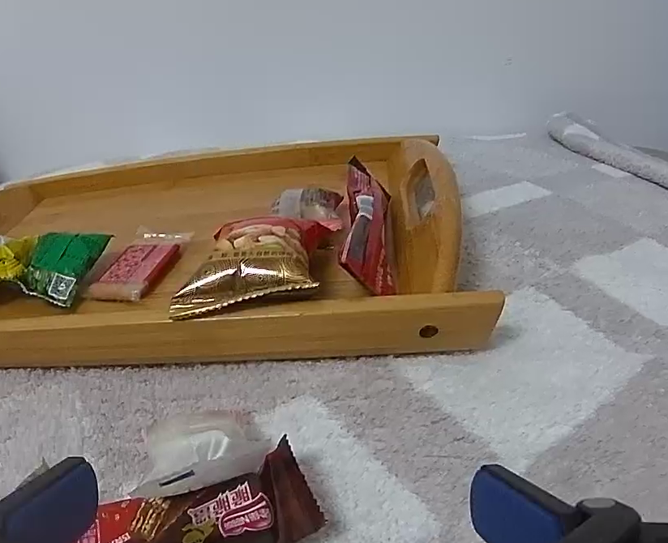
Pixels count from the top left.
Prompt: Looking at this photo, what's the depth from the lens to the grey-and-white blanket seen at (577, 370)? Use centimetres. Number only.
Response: 24.0

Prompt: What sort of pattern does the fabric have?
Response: It has a checkered pattern of pale grey and white patches.

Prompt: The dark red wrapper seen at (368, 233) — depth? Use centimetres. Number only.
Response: 29.2

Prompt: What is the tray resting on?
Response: A soft, fuzzy fabric

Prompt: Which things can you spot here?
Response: A wooden tray, several packaged snacks, a patterned fabric and blue-tipped gripper fingers

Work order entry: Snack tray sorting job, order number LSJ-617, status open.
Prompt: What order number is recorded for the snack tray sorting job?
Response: LSJ-617

